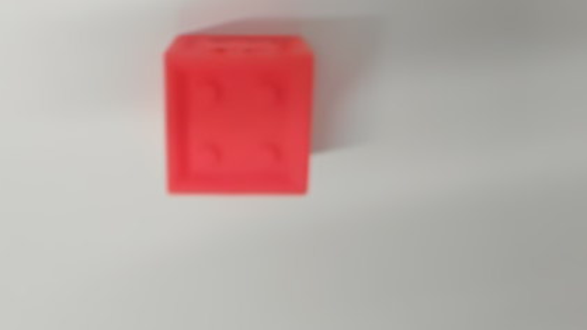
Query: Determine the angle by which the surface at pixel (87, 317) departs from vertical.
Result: 90°
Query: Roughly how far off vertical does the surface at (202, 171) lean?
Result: 89°
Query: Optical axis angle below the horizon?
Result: 73°
